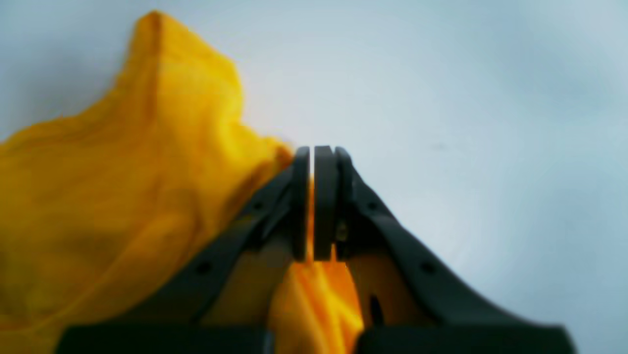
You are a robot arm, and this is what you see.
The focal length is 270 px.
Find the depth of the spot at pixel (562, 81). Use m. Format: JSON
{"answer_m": 0.147}
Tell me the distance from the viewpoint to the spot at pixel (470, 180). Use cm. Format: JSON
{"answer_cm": 14.2}
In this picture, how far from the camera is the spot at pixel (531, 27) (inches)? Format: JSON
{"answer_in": 5.7}
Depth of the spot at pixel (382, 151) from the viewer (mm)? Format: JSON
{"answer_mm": 141}
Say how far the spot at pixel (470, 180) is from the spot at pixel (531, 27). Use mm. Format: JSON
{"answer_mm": 92}
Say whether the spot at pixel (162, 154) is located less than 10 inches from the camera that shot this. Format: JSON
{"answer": true}
